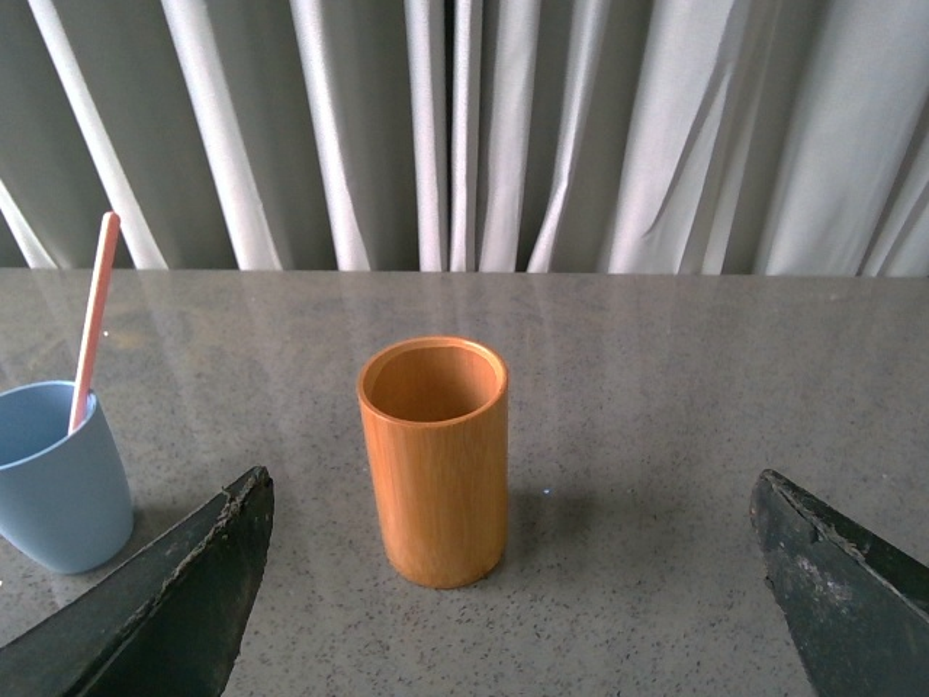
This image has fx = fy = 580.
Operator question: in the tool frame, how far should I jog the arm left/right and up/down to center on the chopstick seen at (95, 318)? 22.0 cm to the left, 7.7 cm down.
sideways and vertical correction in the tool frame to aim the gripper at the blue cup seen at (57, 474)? 22.8 cm to the left, 14.1 cm down.
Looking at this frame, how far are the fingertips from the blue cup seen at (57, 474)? 31.1 cm.
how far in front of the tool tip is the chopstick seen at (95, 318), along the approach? 21.7 cm.
